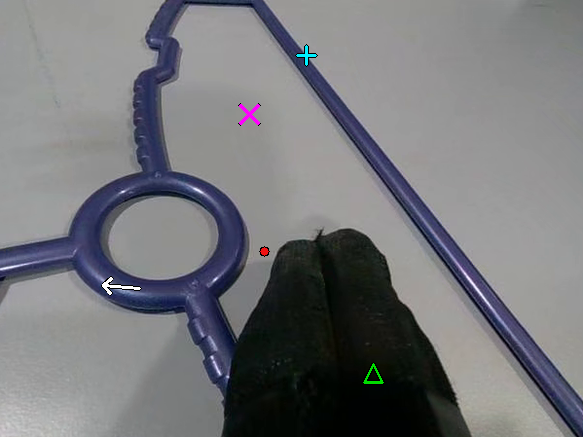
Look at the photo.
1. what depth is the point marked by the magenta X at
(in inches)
5.9 inches.
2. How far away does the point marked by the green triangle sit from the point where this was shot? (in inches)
Roughly 2.3 inches from the viewpoint.
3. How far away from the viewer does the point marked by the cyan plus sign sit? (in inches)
That's 7.3 inches.
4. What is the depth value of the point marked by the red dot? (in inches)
I'd say 4.4 inches.
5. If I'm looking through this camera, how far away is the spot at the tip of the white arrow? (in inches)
Looks like 3.7 inches.
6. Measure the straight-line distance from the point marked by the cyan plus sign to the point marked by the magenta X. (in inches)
I get 2.2 inches.
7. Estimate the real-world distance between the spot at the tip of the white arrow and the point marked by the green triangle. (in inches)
Roughly 2.7 inches in a straight line.
